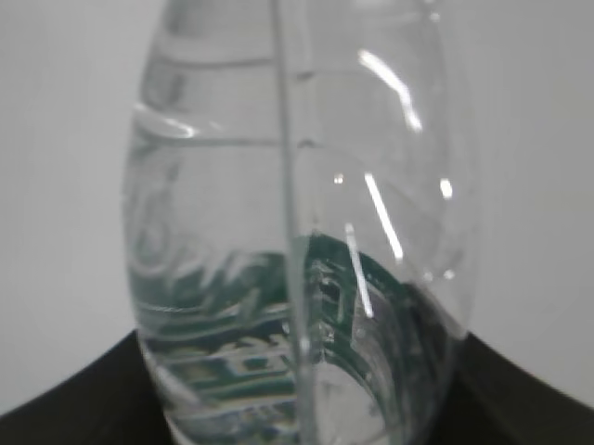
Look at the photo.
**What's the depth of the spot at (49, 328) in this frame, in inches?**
12.5 inches

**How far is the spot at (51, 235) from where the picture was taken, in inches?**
12.5 inches

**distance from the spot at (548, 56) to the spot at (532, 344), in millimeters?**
178 millimeters

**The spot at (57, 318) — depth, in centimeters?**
31.7 centimeters

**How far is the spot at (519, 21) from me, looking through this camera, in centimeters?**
28.4 centimeters

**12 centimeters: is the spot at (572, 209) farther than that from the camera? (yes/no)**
Yes

